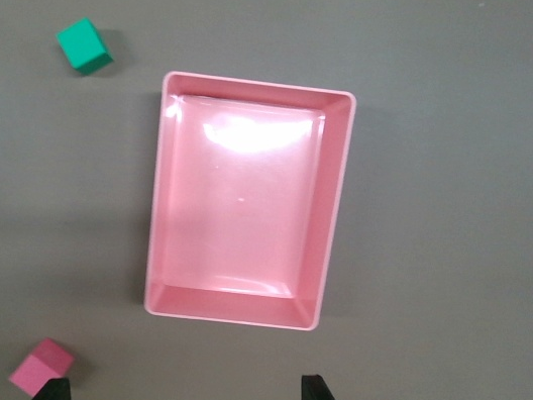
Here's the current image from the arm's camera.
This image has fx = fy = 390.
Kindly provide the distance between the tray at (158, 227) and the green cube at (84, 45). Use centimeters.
approx. 26.7 cm
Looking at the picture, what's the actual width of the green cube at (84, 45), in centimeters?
approx. 5.3 cm
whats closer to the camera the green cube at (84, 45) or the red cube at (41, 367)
the green cube
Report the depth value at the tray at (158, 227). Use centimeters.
approx. 57.6 cm
